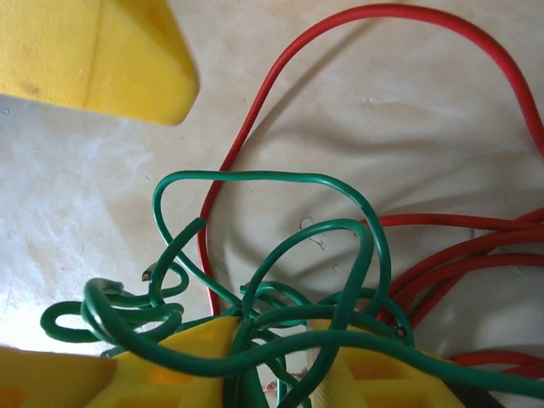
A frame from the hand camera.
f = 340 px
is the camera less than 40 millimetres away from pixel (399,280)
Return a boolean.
False

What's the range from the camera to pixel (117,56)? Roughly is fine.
About 62 millimetres.

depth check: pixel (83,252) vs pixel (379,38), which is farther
Pixel (83,252).

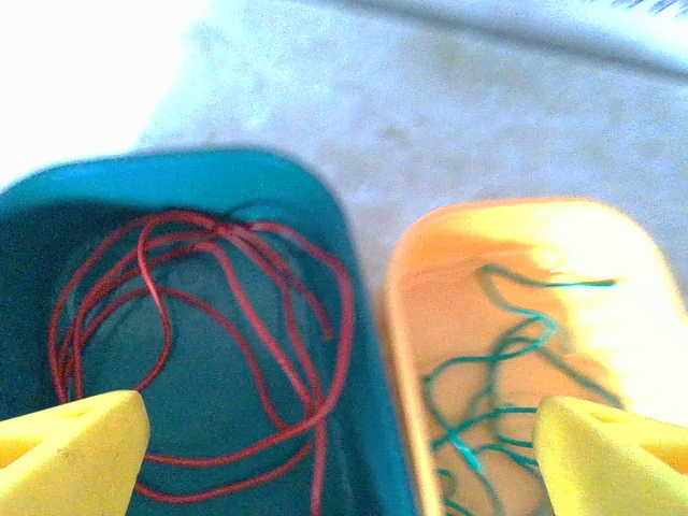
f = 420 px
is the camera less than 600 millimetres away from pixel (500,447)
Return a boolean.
True

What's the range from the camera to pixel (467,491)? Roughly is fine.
About 235 millimetres.

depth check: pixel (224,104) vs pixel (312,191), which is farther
Pixel (224,104).

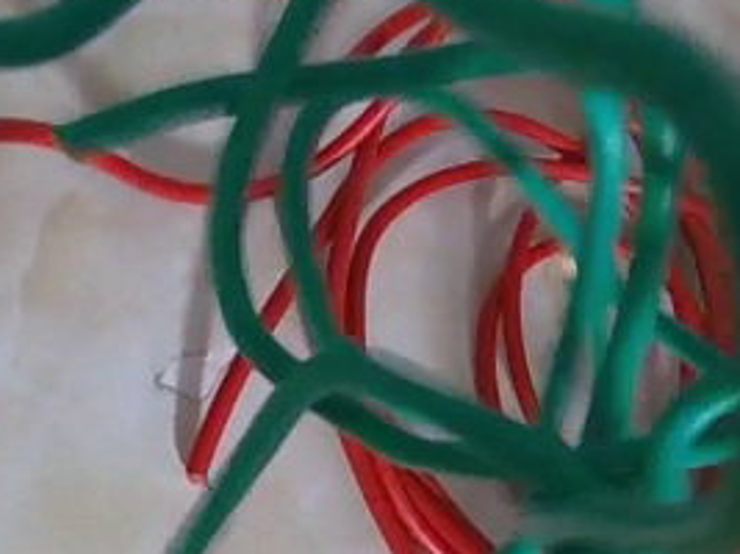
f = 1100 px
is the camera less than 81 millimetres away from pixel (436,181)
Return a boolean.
False

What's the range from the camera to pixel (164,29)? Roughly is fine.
About 175 millimetres.

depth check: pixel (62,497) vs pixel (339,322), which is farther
Pixel (339,322).

